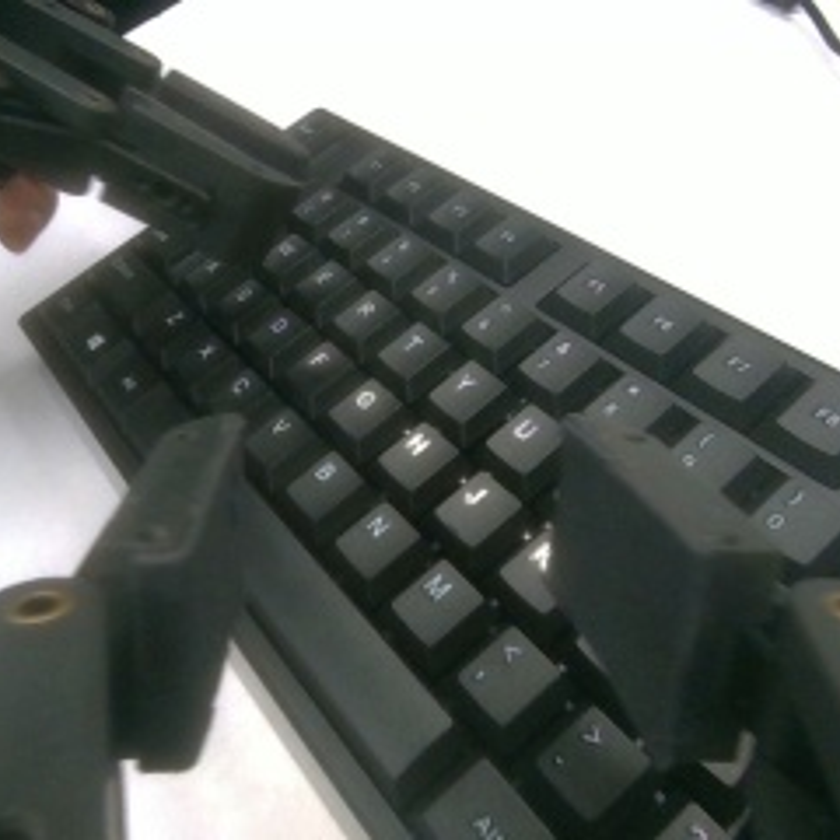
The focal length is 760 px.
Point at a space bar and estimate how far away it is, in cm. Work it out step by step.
Pixel: (390, 722)
Opposite edges: (300, 677), (366, 620)
Size in the image = sqrt((366 - 300)^2 + (677 - 620)^2) = 87 px
Actual size ≈ 1.7 cm
Depth = focal length * actual size / size in the image = 760 * 1.7 / 87 = 14.9 cm
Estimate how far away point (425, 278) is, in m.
0.203
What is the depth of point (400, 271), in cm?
20.1
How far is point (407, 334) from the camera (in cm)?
18.7
